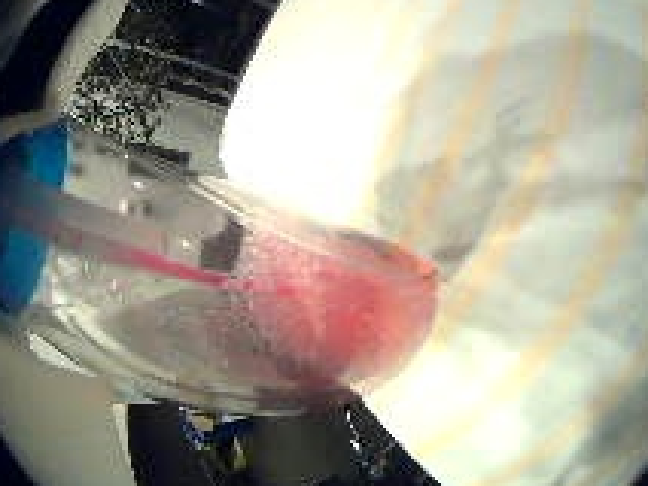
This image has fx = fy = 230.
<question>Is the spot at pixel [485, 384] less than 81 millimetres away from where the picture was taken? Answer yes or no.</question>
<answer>no</answer>
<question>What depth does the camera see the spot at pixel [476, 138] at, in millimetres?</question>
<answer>Roughly 140 millimetres.</answer>
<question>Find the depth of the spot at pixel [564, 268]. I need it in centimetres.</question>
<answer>Depth: 9.3 centimetres.</answer>
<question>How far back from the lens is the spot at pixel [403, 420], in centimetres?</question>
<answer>Roughly 17.9 centimetres.</answer>
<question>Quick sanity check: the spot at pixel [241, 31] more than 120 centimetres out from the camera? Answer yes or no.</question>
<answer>yes</answer>
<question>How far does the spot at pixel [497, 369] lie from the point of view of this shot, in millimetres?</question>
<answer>I'd say 122 millimetres.</answer>
